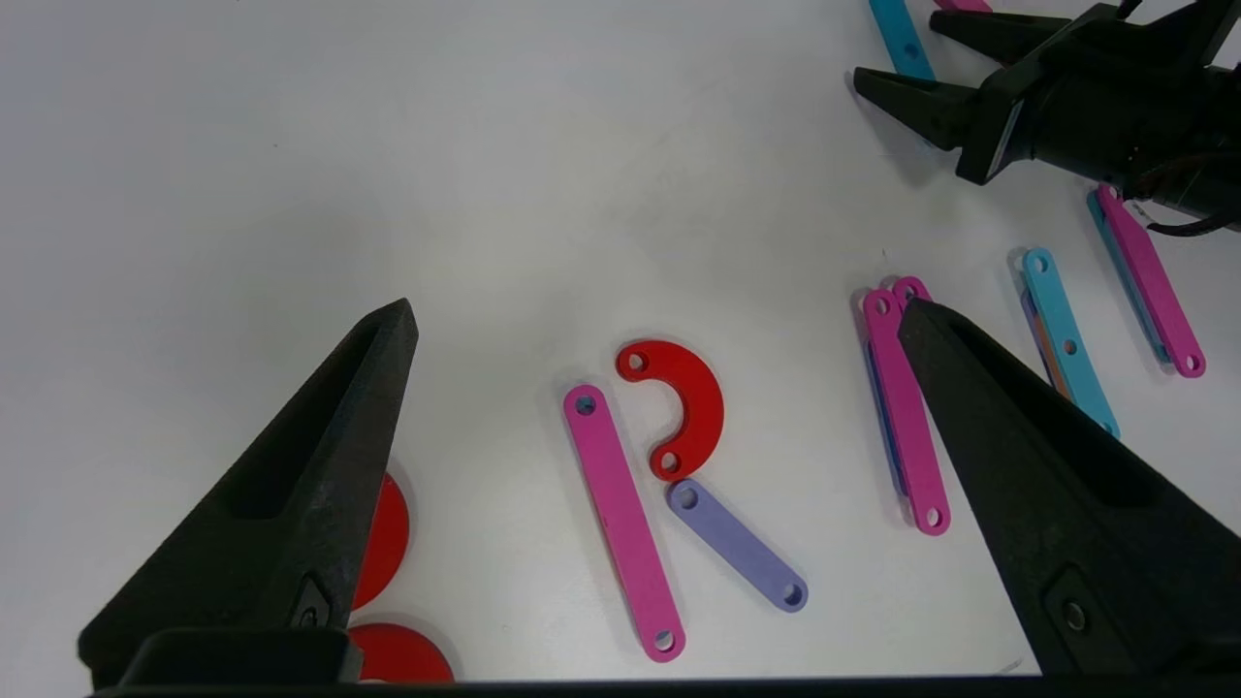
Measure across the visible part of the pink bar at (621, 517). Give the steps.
Physical size: about 13.3 cm
Edges: (578, 385), (669, 661)
Apparent size = sqrt((669 - 578)^2 + (661 - 385)^2) = 291 px
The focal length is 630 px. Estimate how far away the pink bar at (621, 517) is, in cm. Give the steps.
Depth = focal length * physical size / apparent size = 630 * 13.3 / 291 = 28.8 cm
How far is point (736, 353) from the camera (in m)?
0.321
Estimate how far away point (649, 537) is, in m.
0.290
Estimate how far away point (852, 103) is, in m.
0.361
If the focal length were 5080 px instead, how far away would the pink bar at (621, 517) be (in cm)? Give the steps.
Depth = focal length * physical size / apparent size = 5080 * 13.3 / 291 = 232.2 cm
